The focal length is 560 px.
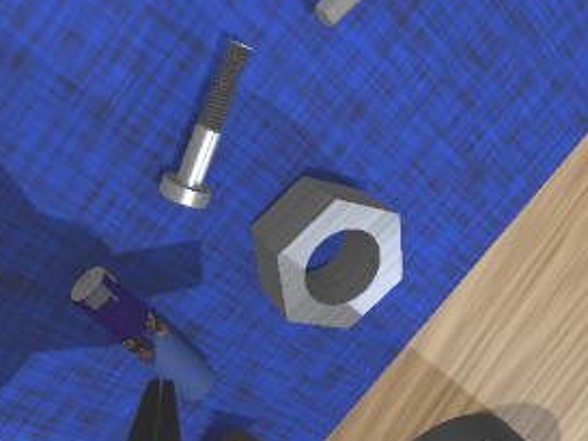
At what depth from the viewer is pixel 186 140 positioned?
0.125m

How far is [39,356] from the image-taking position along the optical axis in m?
0.129

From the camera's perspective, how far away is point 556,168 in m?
0.180

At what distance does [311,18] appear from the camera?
0.416 ft

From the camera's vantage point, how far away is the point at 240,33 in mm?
121

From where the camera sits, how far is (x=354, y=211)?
0.431 ft

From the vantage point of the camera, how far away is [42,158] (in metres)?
0.112

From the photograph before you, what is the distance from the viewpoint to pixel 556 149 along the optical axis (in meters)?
0.177
